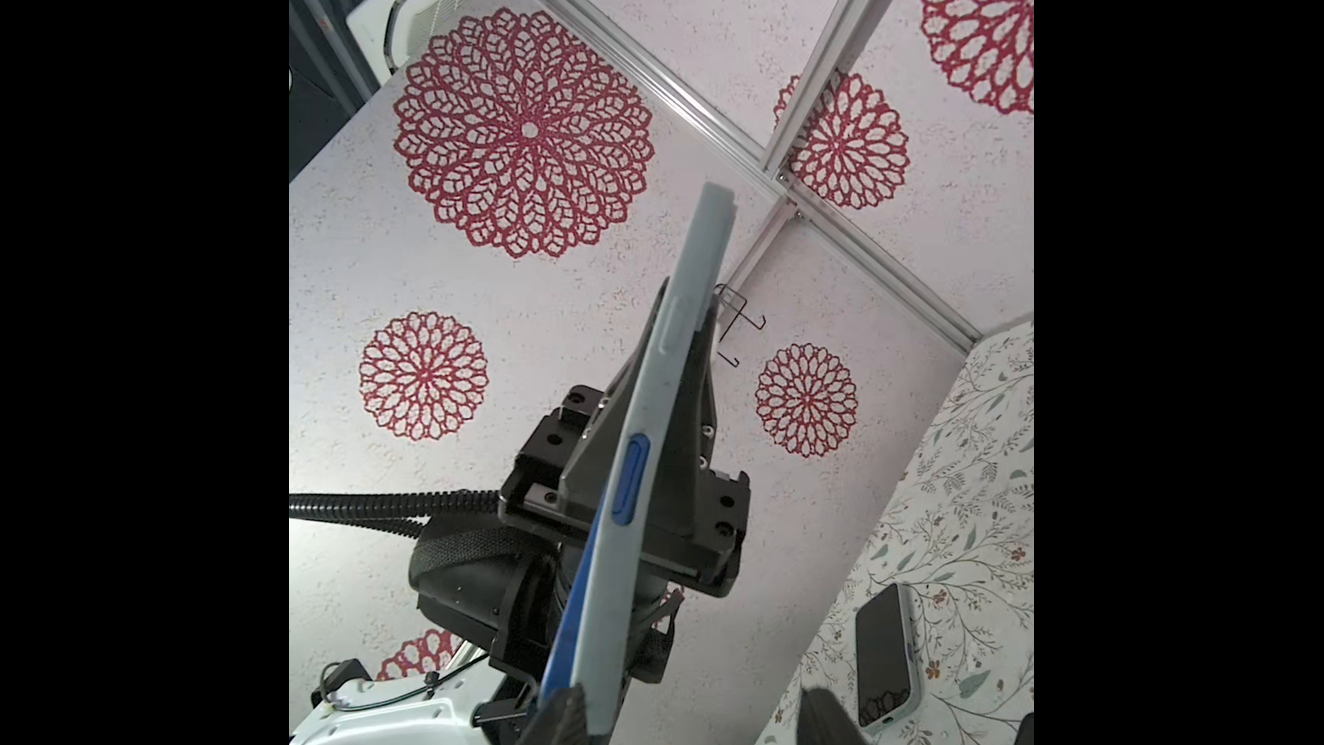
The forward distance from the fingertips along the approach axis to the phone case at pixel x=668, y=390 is 63 mm.
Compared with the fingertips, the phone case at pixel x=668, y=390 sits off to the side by 5 mm left.
